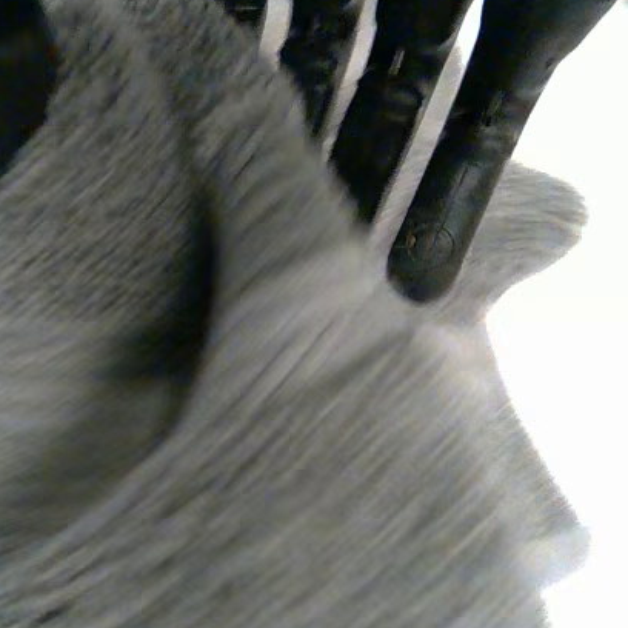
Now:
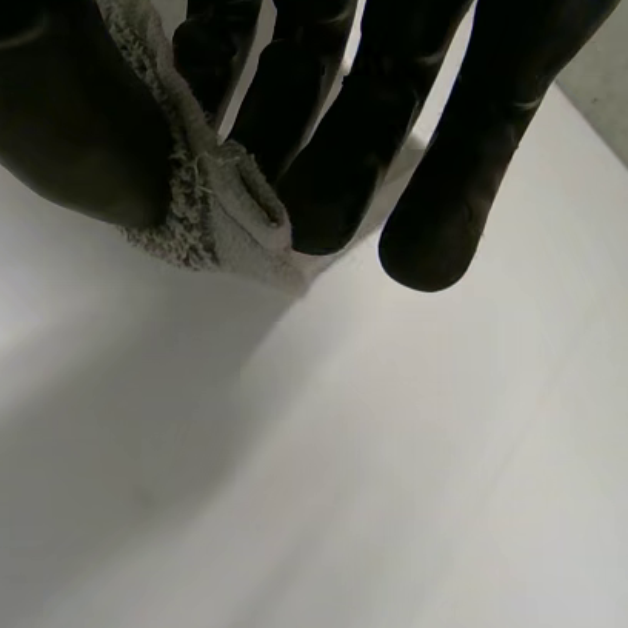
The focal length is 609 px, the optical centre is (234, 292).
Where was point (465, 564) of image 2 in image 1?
out of view
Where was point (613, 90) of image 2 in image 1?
out of view
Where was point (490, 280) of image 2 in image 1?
out of view
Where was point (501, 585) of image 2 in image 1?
out of view
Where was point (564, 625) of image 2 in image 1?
out of view
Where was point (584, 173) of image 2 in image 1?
out of view
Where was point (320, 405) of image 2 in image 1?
out of view
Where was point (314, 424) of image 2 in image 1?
out of view
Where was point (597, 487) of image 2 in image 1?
out of view
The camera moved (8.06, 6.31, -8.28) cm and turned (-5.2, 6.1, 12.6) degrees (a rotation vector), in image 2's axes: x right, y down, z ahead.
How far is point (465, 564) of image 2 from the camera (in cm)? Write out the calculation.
Match in image 1: out of view, so can't triangulate
Estimated depth: about 29.4 cm
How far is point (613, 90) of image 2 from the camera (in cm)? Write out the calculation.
Match in image 1: out of view, so can't triangulate
Estimated depth: about 62.9 cm
